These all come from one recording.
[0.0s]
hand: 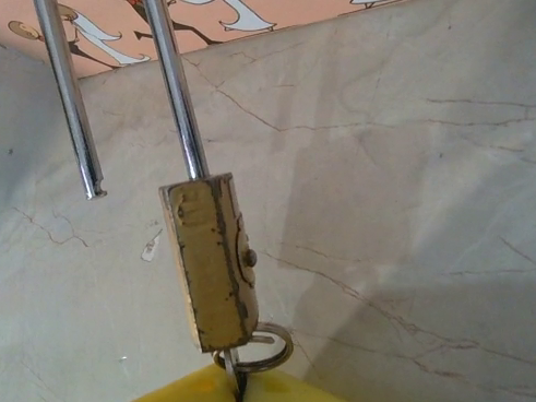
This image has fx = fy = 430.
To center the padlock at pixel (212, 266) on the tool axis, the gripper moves 4 millimeters to the left and 38 millimeters up.
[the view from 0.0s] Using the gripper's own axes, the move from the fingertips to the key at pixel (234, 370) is 1 millimeter to the left, 13 millimeters up and 8 millimeters back.
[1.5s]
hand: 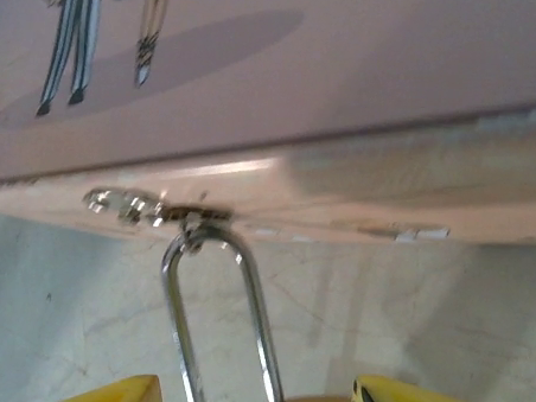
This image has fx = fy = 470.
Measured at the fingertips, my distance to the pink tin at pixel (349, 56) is 66 millimeters.
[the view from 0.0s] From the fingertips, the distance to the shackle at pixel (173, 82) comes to 64 millimeters.
